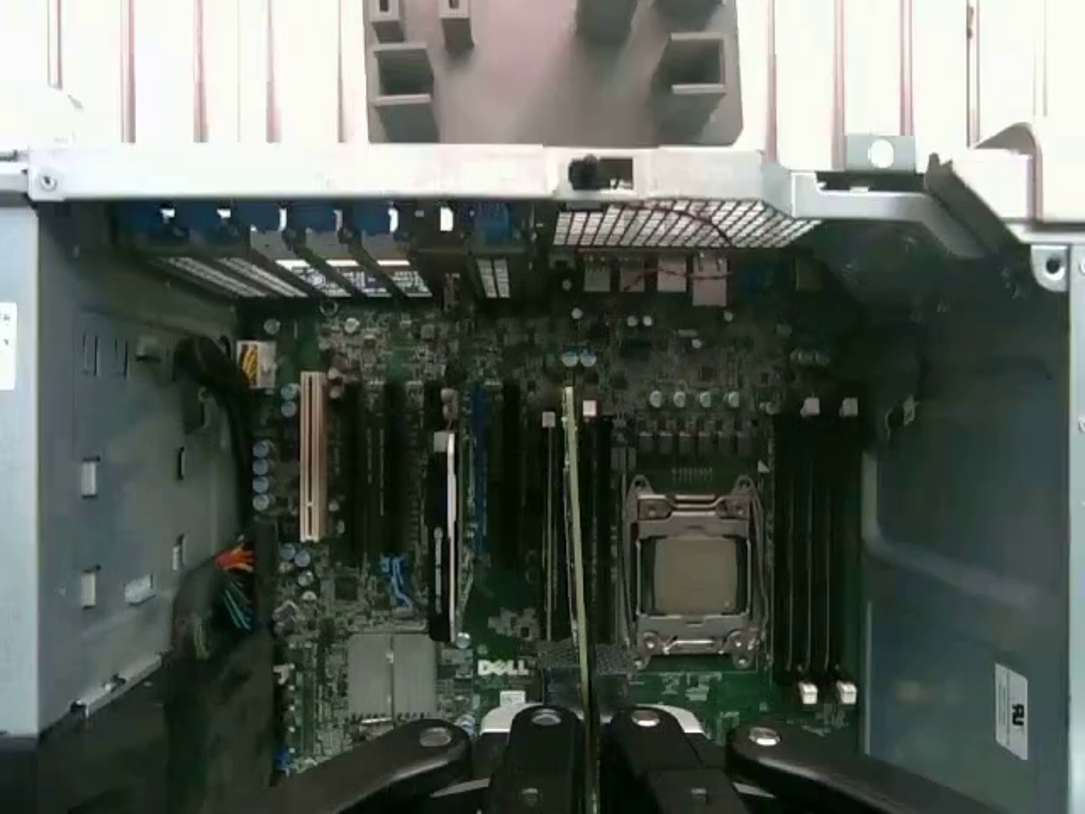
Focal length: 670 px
Prompt: Wedging a spacer between the grey holder block seen at (385,33) and the CPU socket, should it be placed just left or right of the grey holder block seen at (385,33) in the image?
Response: right

Prompt: Suppose someone at the camera is told the CPU socket is rightward of the grey holder block seen at (385,33). Were they told the truth?
Response: yes

Prompt: Cropping in from just one edge, from which edge, top or bottom, would the CPU socket survive longer than the grey holder block seen at (385,33)?
Response: top

